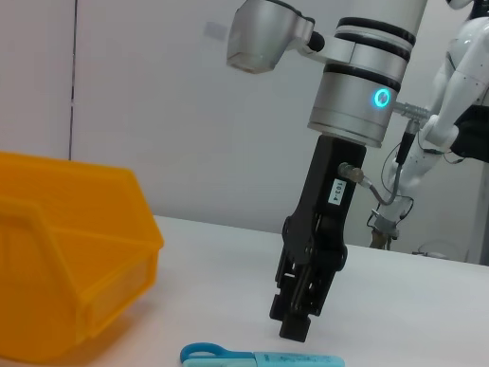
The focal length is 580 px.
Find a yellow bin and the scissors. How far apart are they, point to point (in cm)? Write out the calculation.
Yellow bin: pixel (27, 277), depth ≈ 38.2 cm
Scissors: pixel (221, 364), depth ≈ 41.6 cm
Difference in the image plane ≈ 14.4 cm
Depth difference = 41.6 - 38.2 = 3.4 cm
Straight-line distance = √(difference in the image plane² + depth difference²) = √(14.4² + 3.4²) = 14.8 cm
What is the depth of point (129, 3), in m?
0.79
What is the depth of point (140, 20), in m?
0.79
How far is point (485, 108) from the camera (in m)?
1.91
